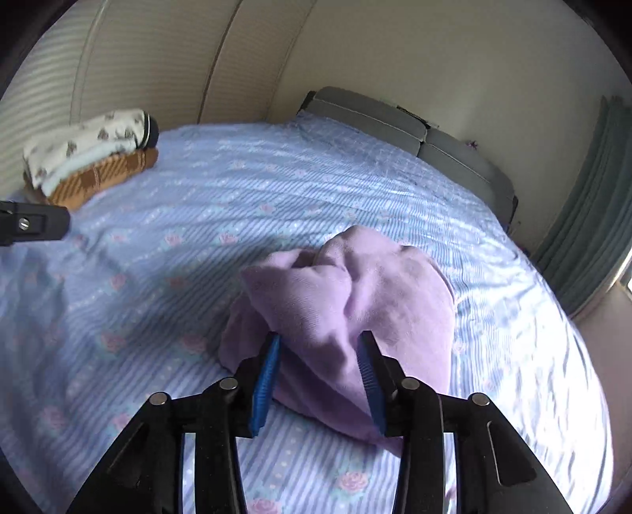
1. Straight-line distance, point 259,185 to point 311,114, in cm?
Roughly 150.9 cm.
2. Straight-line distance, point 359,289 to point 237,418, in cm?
Roughly 11.7 cm.
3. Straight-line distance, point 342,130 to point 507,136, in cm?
Roughly 149.5 cm.
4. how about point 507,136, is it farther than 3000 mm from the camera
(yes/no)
No.
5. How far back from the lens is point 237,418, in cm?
Roughly 6.3 cm.
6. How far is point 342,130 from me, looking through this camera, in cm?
Roughly 132.7 cm.
